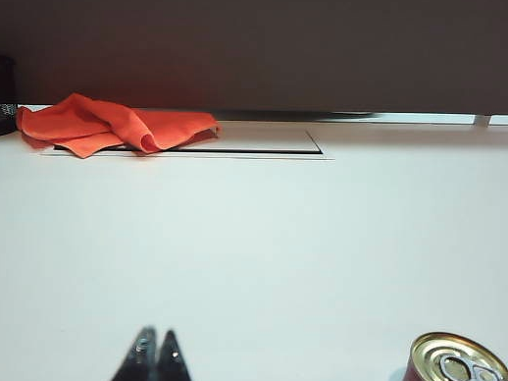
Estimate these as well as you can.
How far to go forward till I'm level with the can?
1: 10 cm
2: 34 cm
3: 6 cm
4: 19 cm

1

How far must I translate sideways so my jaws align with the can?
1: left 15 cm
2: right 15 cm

2

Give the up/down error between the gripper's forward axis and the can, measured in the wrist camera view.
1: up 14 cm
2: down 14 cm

2

